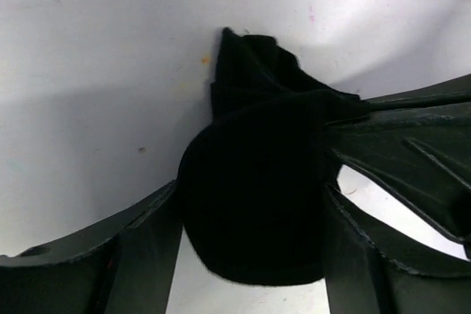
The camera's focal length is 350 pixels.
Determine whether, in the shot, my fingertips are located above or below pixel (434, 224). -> above
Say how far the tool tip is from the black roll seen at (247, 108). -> 37 millimeters
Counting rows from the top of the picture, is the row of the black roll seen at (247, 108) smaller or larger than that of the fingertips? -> smaller
